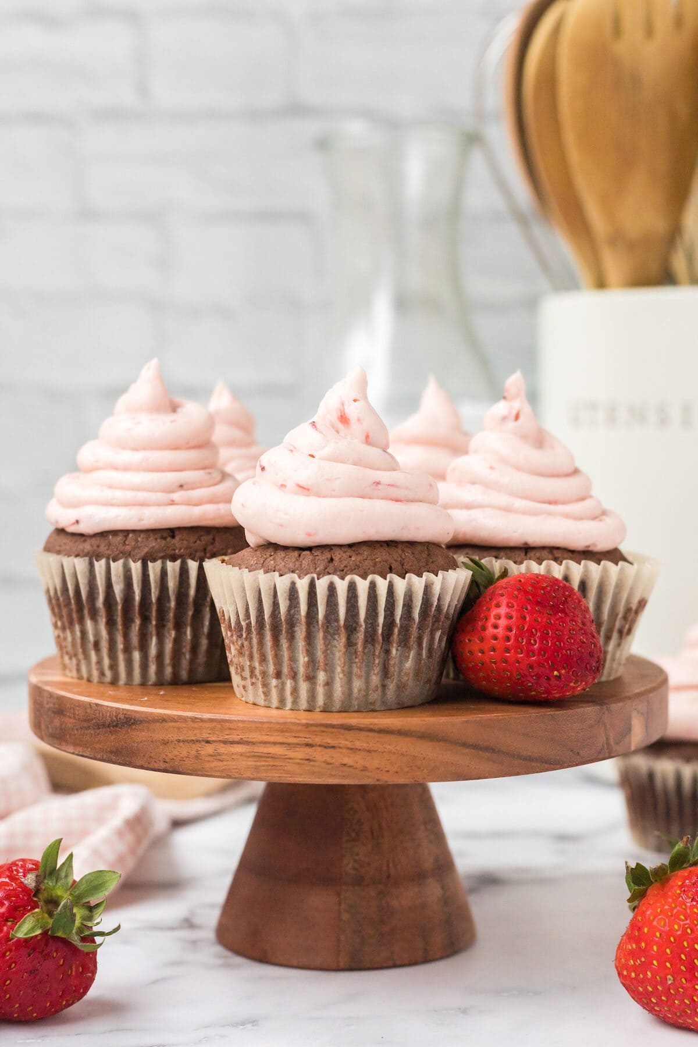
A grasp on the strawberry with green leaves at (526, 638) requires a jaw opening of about 35 mm.
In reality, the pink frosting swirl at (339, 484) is 52 mm wide.
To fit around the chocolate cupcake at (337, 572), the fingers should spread 70 mm.
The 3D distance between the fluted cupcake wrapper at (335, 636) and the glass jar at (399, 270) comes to 285 mm.
